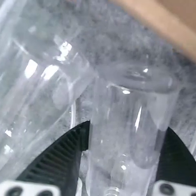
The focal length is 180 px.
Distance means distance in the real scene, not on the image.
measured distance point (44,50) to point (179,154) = 10 cm
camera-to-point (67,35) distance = 11 cm
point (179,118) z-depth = 12 cm
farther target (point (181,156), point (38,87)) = Point (38,87)
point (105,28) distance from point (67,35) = 2 cm
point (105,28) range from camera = 10 cm
